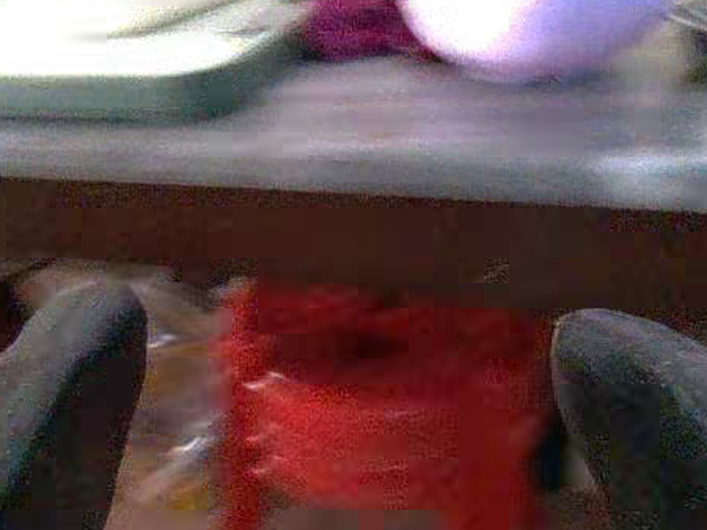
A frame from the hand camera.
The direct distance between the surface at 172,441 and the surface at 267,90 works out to 75.4 centimetres.
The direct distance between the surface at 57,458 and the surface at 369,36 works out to 31.4 centimetres.
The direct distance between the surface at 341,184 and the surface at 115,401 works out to 15.8 centimetres.
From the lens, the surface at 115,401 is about 8.2 centimetres away.
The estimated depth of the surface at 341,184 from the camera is 23.0 centimetres.
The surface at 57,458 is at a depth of 6.4 centimetres.
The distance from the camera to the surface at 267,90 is 29.6 centimetres.
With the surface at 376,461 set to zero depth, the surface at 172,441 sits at 42.2 centimetres.
